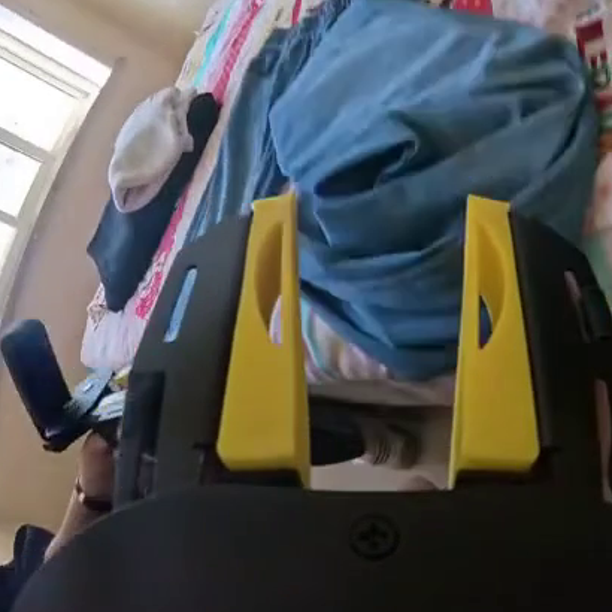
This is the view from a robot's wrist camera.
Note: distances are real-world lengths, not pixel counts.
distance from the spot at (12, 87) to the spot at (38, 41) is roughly 282 millimeters
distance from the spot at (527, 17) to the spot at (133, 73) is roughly 2240 millimeters
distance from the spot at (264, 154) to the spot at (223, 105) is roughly 474 millimeters
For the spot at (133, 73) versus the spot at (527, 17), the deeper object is the spot at (133, 73).
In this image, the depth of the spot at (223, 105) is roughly 943 millimeters.
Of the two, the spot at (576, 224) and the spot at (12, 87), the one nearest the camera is the spot at (576, 224).
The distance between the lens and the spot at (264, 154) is 581 millimeters.
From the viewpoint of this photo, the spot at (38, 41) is 1713 millimeters away.
